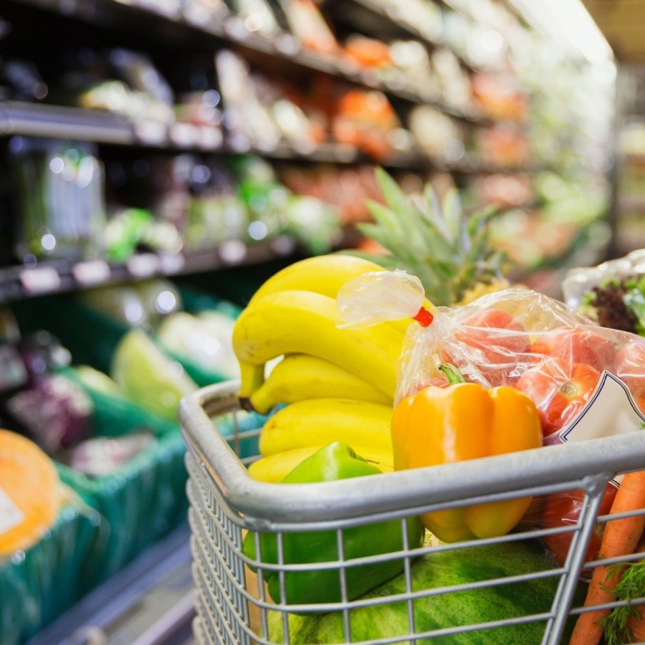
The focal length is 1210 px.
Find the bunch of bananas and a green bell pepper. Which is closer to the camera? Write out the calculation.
Bunch of bananas: at (315, 368), depth ≈ 87.2 cm
Green bell pepper: at (325, 541), depth ≈ 70.8 cm
Compare the depths: 70.8 < 87.2
Answer: green bell pepper
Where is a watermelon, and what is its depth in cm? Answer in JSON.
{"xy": [447, 603], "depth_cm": 70.9}
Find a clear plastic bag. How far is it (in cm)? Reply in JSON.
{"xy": [541, 368], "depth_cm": 79.3}
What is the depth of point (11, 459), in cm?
145.4
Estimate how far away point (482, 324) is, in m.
0.845
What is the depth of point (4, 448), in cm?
145.7
